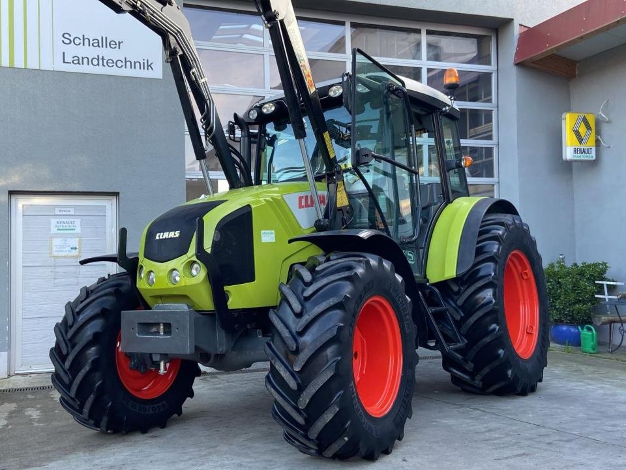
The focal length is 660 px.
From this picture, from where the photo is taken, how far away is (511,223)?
18.4 ft

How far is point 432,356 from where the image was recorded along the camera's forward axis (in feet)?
26.8

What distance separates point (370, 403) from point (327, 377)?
2.37ft

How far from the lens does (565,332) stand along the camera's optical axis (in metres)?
8.72

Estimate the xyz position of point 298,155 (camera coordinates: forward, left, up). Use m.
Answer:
(4.98, 0.11, 0.60)

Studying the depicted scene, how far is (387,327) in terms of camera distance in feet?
13.2

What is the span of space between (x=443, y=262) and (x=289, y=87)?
1.85 meters

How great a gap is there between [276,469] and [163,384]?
150cm

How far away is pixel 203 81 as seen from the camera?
4521mm

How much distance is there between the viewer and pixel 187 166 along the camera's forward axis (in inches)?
322

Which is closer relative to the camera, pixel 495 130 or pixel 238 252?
pixel 238 252

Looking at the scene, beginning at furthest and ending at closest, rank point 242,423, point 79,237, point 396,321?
point 79,237
point 242,423
point 396,321

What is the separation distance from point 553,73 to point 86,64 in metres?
6.50

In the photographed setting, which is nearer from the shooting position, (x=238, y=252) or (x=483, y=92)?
(x=238, y=252)

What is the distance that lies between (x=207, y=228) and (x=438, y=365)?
4.41 metres

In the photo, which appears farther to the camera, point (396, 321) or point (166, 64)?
point (166, 64)

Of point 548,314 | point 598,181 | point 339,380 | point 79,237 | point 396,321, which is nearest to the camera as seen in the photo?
point 339,380

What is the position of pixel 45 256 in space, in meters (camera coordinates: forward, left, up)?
(7.52, 3.08, -0.25)

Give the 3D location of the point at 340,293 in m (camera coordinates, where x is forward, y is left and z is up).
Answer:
(3.46, -0.14, -0.30)

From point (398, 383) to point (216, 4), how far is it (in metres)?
6.17

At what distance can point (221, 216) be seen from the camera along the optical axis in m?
3.88

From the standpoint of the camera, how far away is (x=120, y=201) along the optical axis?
25.1ft

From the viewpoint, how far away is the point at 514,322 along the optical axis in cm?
577
